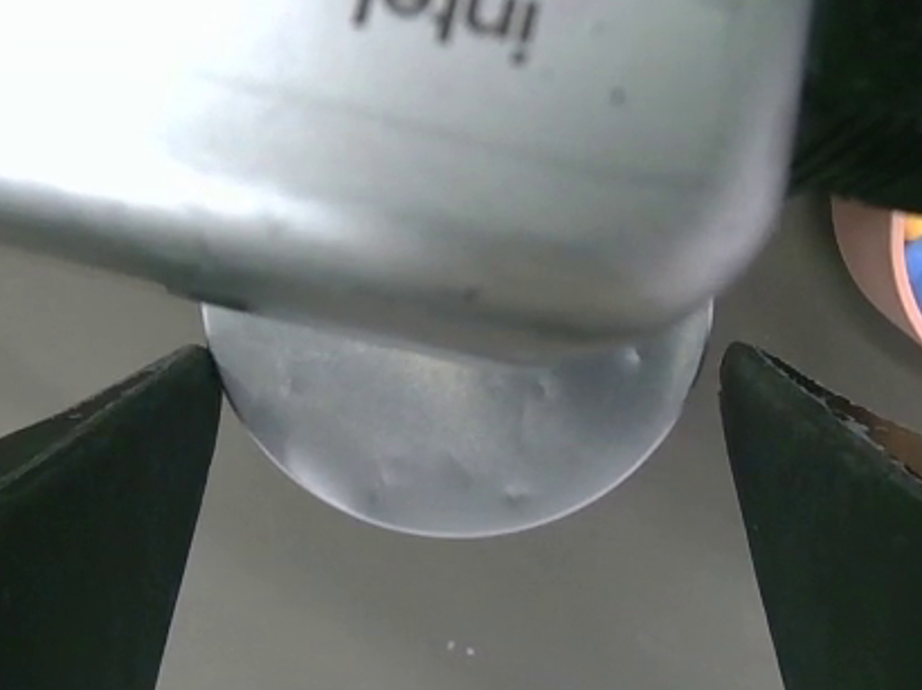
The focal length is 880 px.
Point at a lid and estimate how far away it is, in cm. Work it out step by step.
Position in the image: (448, 455)
Edges: (242, 424), (676, 422)
Apparent span = sqrt((676 - 242)^2 + (424 - 422)^2) = 434 px
True span: about 7.3 cm
Depth = focal length * true span / apparent span = 880 * 7.3 / 434 = 14.8 cm
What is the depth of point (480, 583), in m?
0.22
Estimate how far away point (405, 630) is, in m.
0.23
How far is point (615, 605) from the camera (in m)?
0.22
